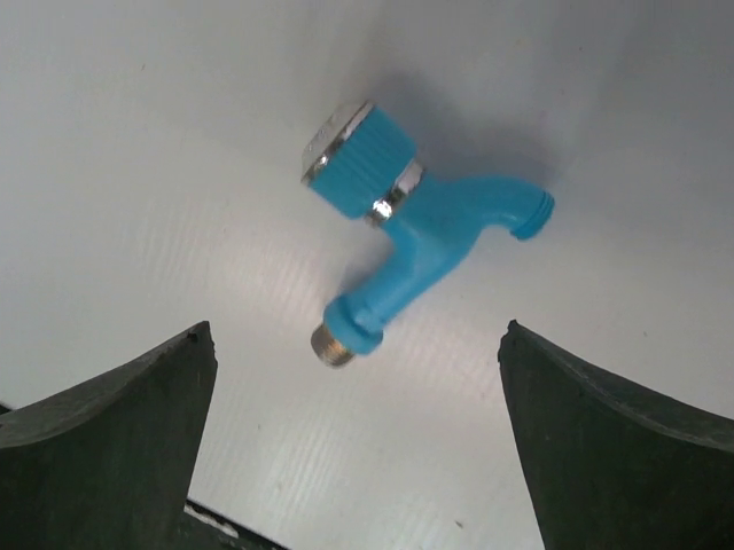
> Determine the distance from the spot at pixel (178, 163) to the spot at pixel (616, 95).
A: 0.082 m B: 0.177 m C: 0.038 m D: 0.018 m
B
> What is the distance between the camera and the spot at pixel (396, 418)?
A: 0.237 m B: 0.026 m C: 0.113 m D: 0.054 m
A
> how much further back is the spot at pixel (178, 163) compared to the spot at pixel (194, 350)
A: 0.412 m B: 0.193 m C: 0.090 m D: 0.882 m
C
